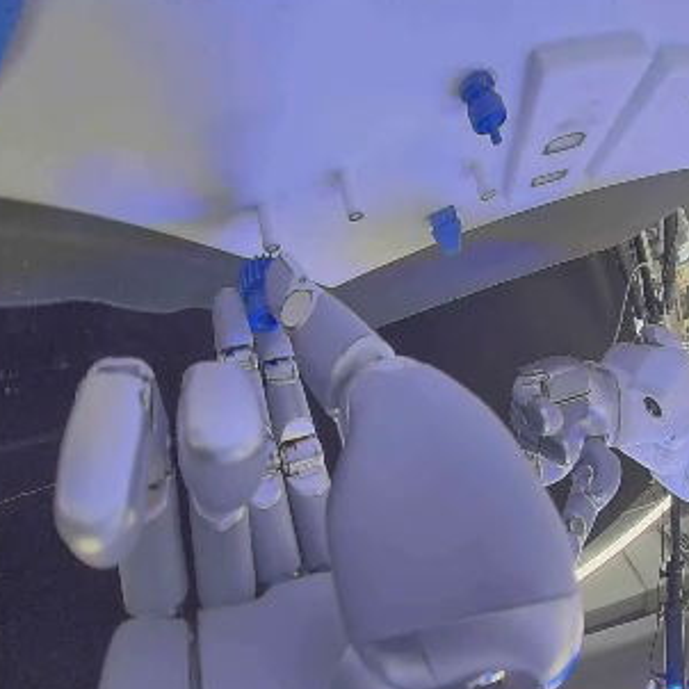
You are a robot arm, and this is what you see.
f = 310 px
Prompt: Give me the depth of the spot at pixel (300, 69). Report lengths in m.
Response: 0.081m

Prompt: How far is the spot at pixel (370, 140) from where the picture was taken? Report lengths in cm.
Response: 12.2cm

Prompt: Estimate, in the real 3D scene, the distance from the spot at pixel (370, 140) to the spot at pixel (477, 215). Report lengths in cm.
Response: 14.4cm

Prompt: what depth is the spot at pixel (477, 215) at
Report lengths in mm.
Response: 228mm

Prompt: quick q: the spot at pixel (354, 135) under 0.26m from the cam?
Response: yes

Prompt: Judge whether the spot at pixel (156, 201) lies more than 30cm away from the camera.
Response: no

